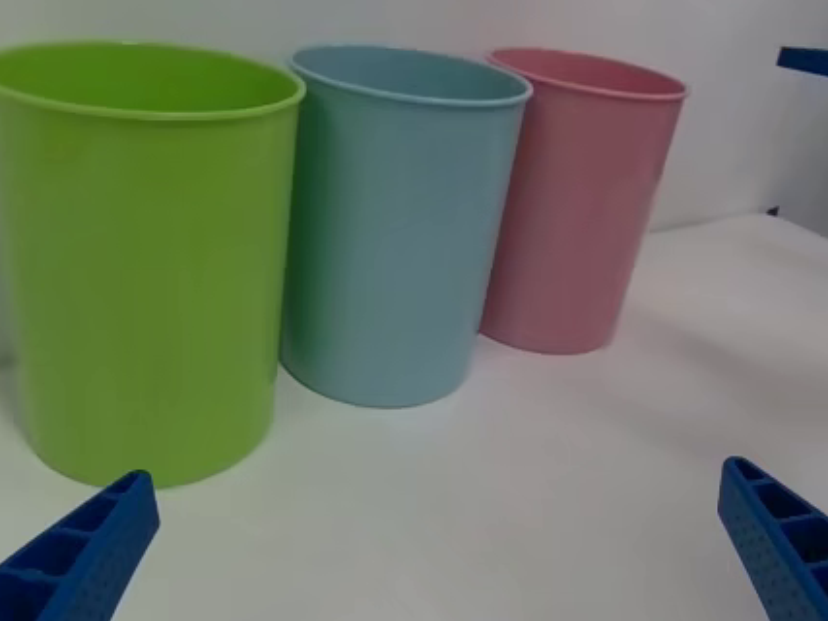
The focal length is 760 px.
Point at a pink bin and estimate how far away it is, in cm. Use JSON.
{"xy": [574, 198], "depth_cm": 57.1}
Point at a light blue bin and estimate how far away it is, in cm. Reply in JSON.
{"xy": [400, 231], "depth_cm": 47.6}
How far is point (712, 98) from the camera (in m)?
0.900
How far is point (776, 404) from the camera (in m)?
0.597
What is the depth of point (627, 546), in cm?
43.8
